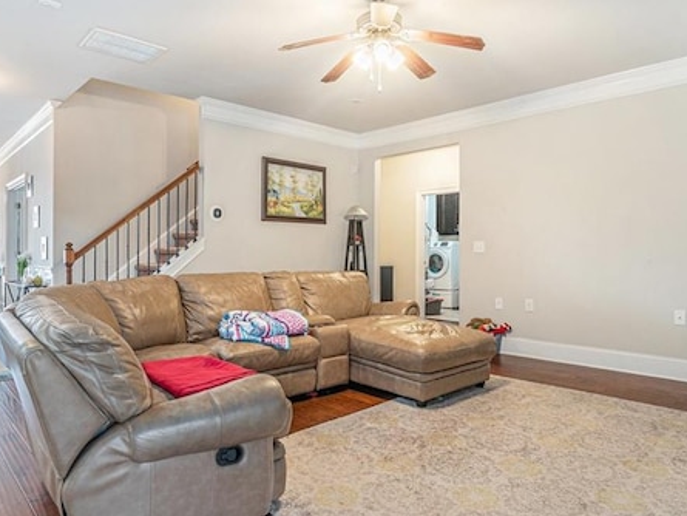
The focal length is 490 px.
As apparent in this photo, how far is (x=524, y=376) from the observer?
176 inches

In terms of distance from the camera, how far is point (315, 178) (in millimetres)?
6474

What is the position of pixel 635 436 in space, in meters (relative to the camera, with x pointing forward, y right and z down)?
(3.02, 1.76, 1.08)

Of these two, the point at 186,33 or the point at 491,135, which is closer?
the point at 186,33

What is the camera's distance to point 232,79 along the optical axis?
461cm

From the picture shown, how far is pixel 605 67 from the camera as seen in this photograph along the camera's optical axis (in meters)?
4.45

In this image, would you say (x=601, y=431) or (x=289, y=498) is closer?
(x=289, y=498)

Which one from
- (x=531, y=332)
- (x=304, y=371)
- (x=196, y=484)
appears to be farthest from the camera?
(x=531, y=332)

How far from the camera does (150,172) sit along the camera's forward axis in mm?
5926

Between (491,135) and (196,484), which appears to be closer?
(196,484)

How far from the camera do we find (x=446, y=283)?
8.93 metres

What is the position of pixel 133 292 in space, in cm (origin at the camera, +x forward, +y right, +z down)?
(336, -146, 24)

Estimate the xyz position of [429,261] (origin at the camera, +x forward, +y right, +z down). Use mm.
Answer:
(9136, 1576, 81)

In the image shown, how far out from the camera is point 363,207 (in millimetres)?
6934

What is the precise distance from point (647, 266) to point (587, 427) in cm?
209

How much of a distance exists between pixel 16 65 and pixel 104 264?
7.30ft

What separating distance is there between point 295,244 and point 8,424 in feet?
12.6

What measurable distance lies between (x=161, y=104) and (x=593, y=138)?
481cm

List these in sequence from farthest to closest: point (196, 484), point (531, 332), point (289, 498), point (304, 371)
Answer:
point (531, 332), point (304, 371), point (289, 498), point (196, 484)

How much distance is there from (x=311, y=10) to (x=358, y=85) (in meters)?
1.60

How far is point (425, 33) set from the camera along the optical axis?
3.00 m

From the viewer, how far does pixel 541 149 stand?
5220mm

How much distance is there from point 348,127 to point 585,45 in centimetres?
310
